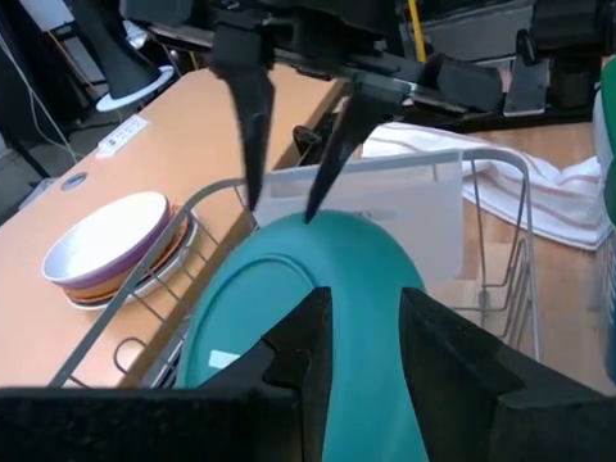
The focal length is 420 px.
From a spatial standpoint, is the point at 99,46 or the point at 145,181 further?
the point at 99,46

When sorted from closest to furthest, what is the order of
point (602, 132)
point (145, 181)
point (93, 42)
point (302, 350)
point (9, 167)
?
point (302, 350), point (602, 132), point (145, 181), point (93, 42), point (9, 167)

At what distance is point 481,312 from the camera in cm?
38.2

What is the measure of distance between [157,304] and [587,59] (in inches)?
24.82

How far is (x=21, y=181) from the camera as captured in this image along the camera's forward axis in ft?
11.035

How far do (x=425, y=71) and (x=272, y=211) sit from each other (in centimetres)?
19.5

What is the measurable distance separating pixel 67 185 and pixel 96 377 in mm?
744

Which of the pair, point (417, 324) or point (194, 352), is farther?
point (194, 352)

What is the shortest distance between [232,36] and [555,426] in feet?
0.662

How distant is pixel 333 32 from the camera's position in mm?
193

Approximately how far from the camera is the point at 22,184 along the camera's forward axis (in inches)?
130.76

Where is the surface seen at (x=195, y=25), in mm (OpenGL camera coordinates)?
(-53, 97, -197)

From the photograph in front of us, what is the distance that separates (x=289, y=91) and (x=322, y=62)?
0.846 m

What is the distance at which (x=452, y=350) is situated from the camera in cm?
6.8

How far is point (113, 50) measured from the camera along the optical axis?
1912 mm

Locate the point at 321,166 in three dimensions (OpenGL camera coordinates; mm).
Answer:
(7, 34, -222)

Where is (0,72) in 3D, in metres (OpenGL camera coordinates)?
(-2.277, 1.174, -3.097)

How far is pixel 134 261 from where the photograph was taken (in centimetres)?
57.2

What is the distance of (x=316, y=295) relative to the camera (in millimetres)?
100

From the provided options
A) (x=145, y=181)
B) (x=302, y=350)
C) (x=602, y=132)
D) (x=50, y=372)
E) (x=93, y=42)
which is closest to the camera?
(x=302, y=350)

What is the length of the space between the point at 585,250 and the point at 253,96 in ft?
1.184

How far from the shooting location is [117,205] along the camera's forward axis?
2.288 feet
